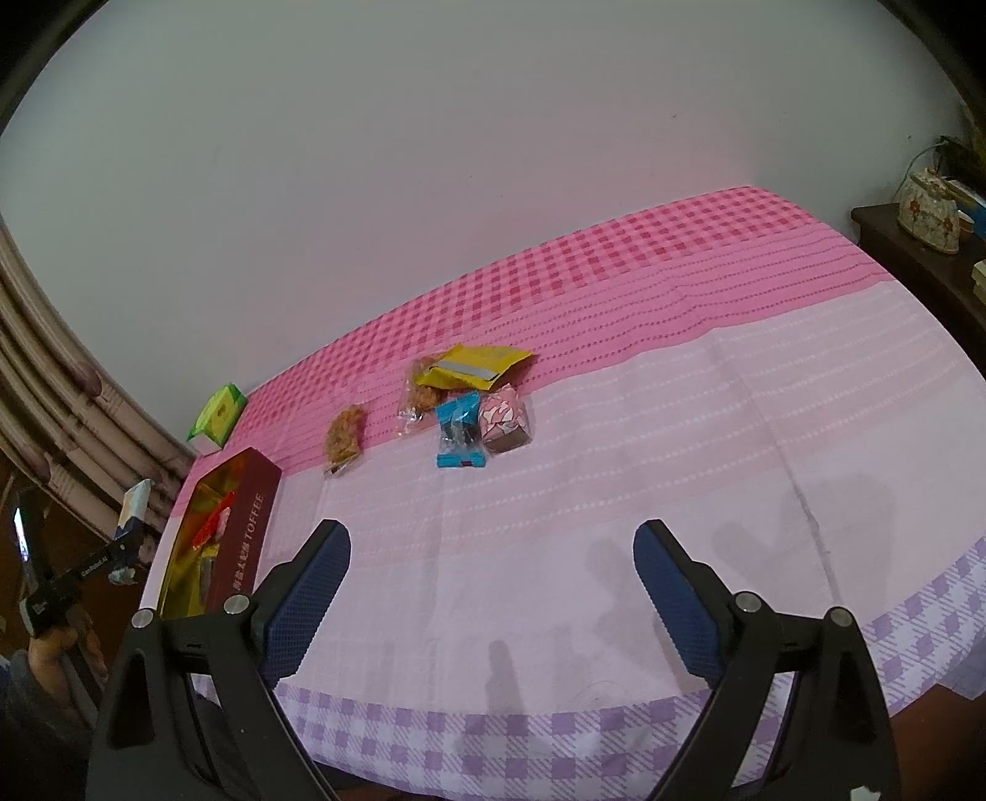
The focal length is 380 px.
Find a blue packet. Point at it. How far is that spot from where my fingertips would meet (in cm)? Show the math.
Where the fingertips would meet: at (494, 523), depth ≈ 12.9 cm
Blue packet: at (460, 443), depth ≈ 29.5 cm
Forward = object depth − fingertip depth = 29.5 − 12.9 = 16.6 cm
Right of the fingertips ≈ -2.5 cm
Down from the fingertips ≈ -1.7 cm
Total distance = √(forward² + right² + down²) = √(16.6² + (-2.5)² + (-1.7)²) = 16.9 cm
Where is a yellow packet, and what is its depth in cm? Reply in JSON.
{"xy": [463, 368], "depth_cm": 33.4}
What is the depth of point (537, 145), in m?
0.400
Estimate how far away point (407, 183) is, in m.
0.442
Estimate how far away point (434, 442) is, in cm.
33.2
